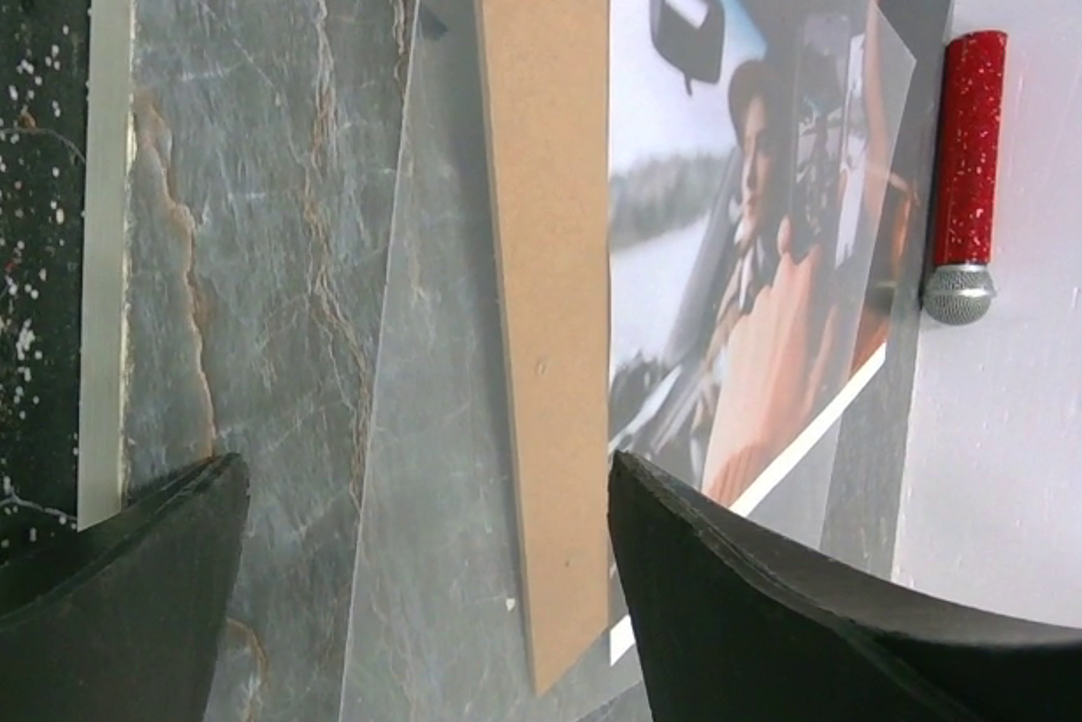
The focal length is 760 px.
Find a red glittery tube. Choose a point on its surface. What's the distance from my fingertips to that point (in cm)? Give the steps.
Where the fingertips would meet: at (424, 470), depth ≈ 14.9 cm
Red glittery tube: at (979, 50), depth ≈ 59.2 cm
Forward = object depth − fingertip depth = 59.2 − 14.9 = 44.3 cm
Right of the fingertips ≈ 43.4 cm
Down from the fingertips ≈ -27.9 cm
Distance = √(forward² + right² + down²) = √(44.3² + 43.4² + (-27.9)²) = 68.0 cm
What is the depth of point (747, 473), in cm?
35.6
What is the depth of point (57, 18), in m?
0.122
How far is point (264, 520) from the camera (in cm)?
16.1
